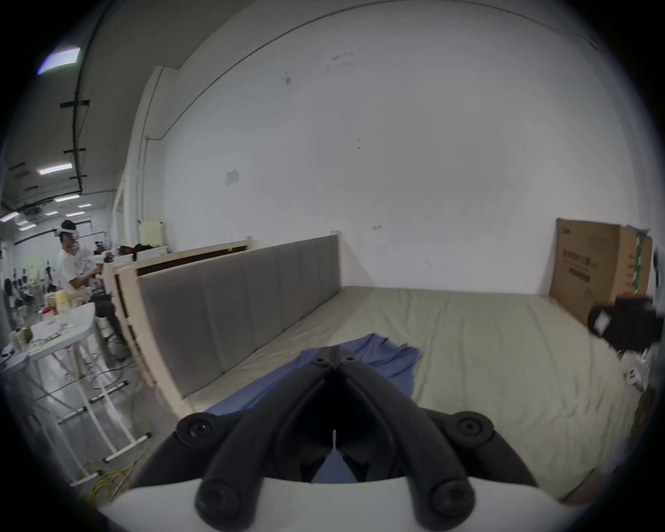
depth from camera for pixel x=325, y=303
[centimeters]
Estimated at 108.6 cm.
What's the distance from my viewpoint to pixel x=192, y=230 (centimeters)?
219.1 cm or so.
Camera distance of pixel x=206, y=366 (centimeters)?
Roughly 46.3 cm.
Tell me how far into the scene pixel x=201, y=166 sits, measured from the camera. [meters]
It's about 1.887 m away.
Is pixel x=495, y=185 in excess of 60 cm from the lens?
yes
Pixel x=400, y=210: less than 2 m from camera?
yes
